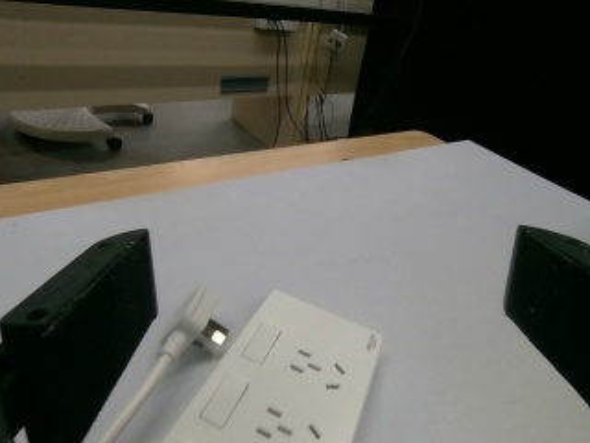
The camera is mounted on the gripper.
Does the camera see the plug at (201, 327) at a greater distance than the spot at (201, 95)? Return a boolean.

False

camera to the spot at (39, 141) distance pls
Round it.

About 167 centimetres.

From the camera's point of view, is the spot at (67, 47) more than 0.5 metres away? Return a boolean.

True

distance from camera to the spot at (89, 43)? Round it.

About 121 centimetres.

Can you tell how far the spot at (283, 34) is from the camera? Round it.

About 154 centimetres.

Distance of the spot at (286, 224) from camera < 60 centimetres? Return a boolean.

True

